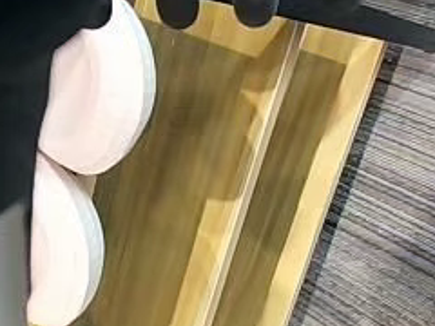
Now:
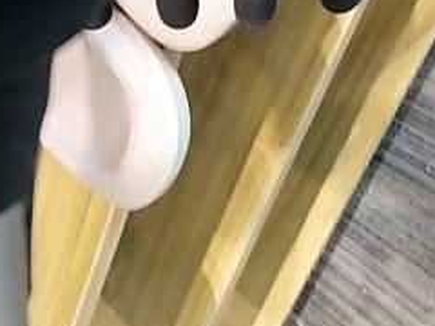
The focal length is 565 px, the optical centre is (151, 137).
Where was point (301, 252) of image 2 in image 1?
[269, 324]
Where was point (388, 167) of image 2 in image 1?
[343, 232]
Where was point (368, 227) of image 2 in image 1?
[332, 293]
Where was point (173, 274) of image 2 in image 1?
out of view
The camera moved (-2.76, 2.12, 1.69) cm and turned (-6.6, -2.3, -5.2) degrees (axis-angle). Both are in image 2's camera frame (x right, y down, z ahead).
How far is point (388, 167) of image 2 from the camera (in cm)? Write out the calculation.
In image 1: (343, 232)
Lens distortion: small
With the camera's turn undone = (343, 232) rotated by (6.6, 2.3, 5.2) degrees = (359, 185)
Parallax in x = 359 - 388 = -29 px
Pixels from centre = 359 - 151 = 208 px
Depth = (focal length * move right - pixels from centre * move ahead) / parallax = (565 * (-2.76) - 208 * 1.69) / (-29) = (-1559.4 - 351.52) / (-29) = -1910.92 / (-29) = 65.9 cm
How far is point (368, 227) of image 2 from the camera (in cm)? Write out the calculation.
In image 1: (332, 293)
Lens distortion: small
With the camera's turn undone = (332, 293) rotated by (6.6, 2.3, 5.2) degrees = (340, 243)
Parallax in x = 340 - 368 = -28 px
Pixels from centre = 340 - 151 = 189 px
Depth = (focal length * move right - pixels from centre * move ahead) / parallax = (565 * (-2.76) - 189 * 1.69) / (-28) = (-1559.4 - 319.41) / (-28) = -1878.81 / (-28) = 67.1 cm
